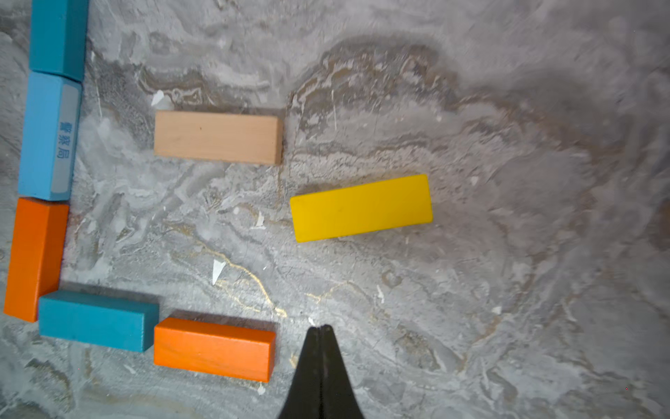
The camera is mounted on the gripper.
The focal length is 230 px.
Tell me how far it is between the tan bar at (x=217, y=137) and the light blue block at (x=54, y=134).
12.9 centimetres.
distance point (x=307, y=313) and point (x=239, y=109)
15.3 centimetres.
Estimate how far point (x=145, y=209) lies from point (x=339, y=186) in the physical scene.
15.5 centimetres.
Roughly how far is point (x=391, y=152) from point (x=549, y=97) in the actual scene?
10.9 centimetres.
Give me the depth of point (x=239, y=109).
17.7 centimetres.
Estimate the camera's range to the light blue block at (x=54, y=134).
17.5 centimetres.
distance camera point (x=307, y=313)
17.9 centimetres.
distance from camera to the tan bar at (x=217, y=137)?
16.4 centimetres.
